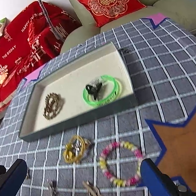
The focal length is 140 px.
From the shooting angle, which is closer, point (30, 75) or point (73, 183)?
point (73, 183)

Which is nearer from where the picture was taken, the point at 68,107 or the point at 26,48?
the point at 68,107

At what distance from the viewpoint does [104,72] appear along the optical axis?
1.077 feet

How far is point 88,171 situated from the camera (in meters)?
0.191

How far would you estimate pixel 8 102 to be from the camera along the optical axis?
130.3cm

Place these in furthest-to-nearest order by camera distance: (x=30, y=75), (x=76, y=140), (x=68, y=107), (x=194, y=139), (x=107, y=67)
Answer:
(x=30, y=75)
(x=107, y=67)
(x=68, y=107)
(x=76, y=140)
(x=194, y=139)

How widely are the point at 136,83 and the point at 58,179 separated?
0.234m

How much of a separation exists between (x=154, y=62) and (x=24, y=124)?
1.171 ft

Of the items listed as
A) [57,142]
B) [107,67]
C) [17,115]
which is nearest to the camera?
[57,142]

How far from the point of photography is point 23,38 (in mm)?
1370

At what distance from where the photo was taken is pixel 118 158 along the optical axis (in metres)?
0.183

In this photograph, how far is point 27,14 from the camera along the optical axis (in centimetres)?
120.8

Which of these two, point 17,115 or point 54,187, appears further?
point 17,115

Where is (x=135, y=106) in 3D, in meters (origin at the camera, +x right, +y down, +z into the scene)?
(0.064, 0.013, 0.226)

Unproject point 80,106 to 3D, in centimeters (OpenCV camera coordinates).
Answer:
(-3.7, 1.7, 29.0)

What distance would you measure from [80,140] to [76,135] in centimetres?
1.5

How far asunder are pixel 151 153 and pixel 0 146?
49.3 centimetres

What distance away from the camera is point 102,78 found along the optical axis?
0.298 m

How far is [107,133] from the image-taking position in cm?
22.0

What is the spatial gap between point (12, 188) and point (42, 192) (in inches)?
7.42

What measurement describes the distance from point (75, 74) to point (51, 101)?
4.37 inches

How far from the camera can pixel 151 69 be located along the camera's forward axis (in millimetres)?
265

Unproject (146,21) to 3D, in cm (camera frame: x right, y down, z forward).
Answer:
(18.3, -29.0, 41.8)
